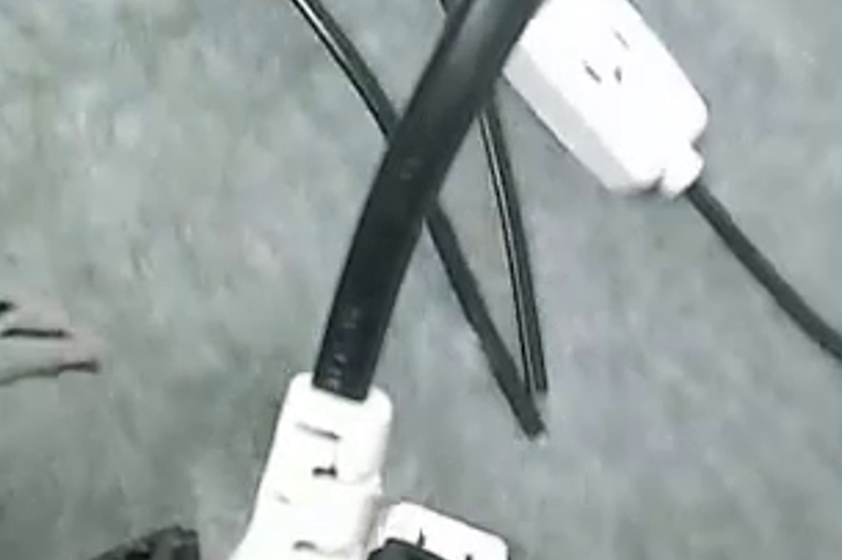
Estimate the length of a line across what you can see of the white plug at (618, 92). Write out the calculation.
Physical size ~ 3.5 cm
Opposite edges: (561, 143), (667, 51)
Size in pixels = sqrt((667 - 561)**2 + (143 - 51)**2) = 140 px
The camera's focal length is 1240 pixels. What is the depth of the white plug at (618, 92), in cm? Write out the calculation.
Depth = focal length * physical size / size in pixels = 1240 * 3.5 / 140 = 31.0 cm
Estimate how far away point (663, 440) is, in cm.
31.6
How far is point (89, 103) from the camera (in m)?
0.300
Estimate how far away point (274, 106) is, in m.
0.309
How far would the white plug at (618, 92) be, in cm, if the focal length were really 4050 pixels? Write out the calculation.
Depth = focal length * physical size / size in pixels = 4050 * 3.5 / 140 = 101.2 cm
